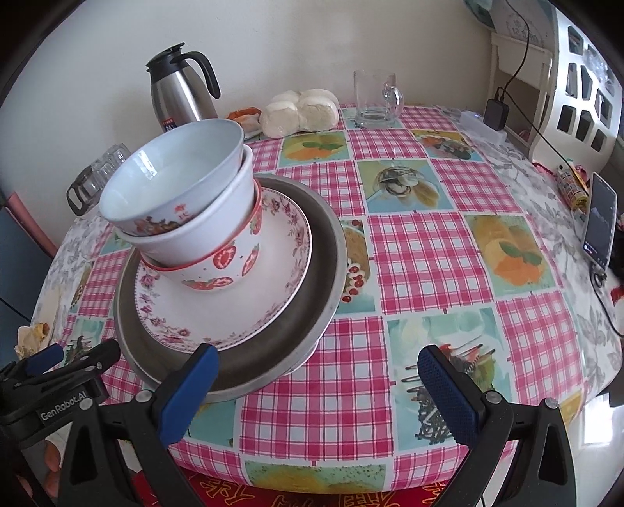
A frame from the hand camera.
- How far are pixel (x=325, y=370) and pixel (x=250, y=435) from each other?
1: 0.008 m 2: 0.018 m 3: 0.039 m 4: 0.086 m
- 4: 0.086 m
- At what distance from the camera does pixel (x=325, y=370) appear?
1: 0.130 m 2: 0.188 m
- 2: 0.188 m
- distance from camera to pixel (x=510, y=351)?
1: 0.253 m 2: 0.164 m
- 2: 0.164 m
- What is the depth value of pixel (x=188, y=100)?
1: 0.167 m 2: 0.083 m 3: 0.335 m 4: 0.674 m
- 3: 0.335 m
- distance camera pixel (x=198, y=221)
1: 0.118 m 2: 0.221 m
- 1: 0.118 m
